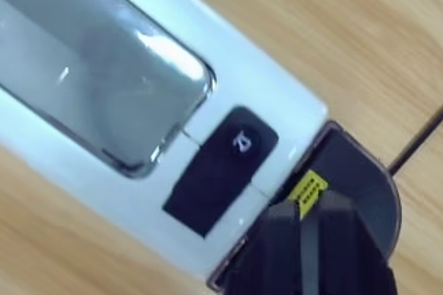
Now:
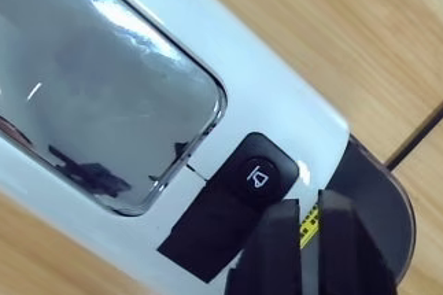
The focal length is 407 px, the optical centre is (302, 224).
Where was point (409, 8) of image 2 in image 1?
[401, 26]
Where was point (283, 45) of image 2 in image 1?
[286, 65]
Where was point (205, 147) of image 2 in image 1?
[197, 118]
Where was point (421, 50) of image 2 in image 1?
[415, 62]
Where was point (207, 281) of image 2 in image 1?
[204, 236]
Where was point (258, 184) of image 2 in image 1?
[243, 148]
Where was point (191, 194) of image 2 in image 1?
[187, 157]
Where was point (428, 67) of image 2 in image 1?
[423, 78]
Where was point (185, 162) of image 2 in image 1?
[182, 130]
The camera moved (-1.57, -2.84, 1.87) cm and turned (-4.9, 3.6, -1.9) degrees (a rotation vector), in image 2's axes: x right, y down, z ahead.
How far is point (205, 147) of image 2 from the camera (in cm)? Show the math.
Same point in image 1: (197, 118)
Lens distortion: small
Corrected for the turn = (197, 118) rotated by (4.9, -3.6, 1.9) degrees = (170, 73)
Parallax in y = 73 - 147 = -74 px
Pixels from centre = 73 - 224 = -151 px
Depth = (focal length * move down - pixels from centre * move ahead) / parallax = (407 * (-2.84) - (-151) * 1.87) / (-74) = (-1155.88 - (-282.37)) / (-74) = -873.51 / (-74) = 11.8 cm
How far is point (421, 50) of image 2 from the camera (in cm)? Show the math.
Same point in image 1: (415, 62)
Lens distortion: small
Corrected for the turn = (415, 62) rotated by (4.9, -3.6, 1.9) degrees = (398, 27)
Parallax in x = 398 - 421 = -23 px
Pixels from centre = 398 - 302 = 96 px
Depth = (focal length * move right - pixels from centre * move ahead) / parallax = (407 * (-1.57) - 96 * 1.87) / (-23) = (-638.99 - 179.52) / (-23) = -818.51 / (-23) = 35.6 cm
